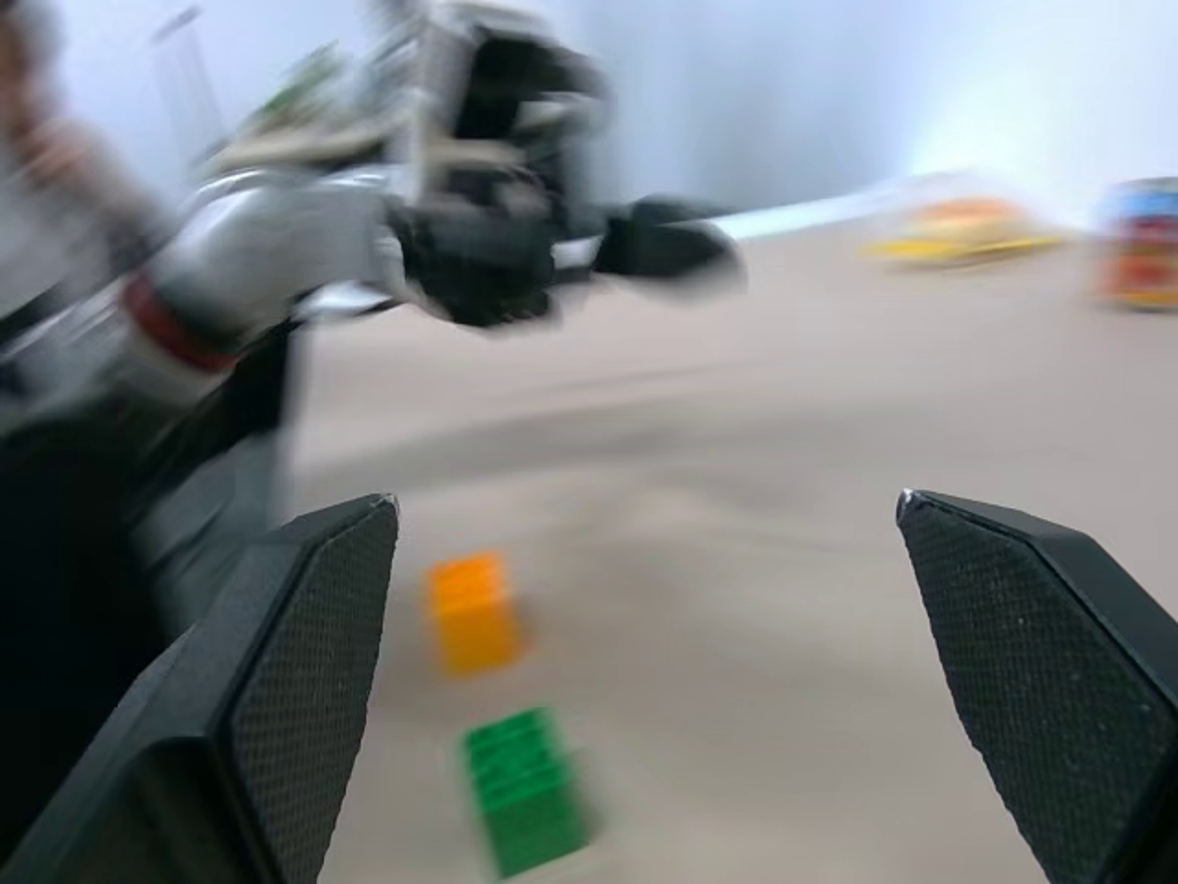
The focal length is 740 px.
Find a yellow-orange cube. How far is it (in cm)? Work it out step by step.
Position in the image: (475, 614)
Endpoints: (460, 558), (487, 669)
Apparent size = √((487 − 460)² + (669 − 558)²) = 114 px
Real size ≈ 4.6 cm
Depth = focal length × real size ÷ apparent size = 740 × 4.6 ÷ 114 = 29.9 cm
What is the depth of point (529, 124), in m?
0.305
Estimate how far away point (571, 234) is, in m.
0.321
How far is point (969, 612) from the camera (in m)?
0.086
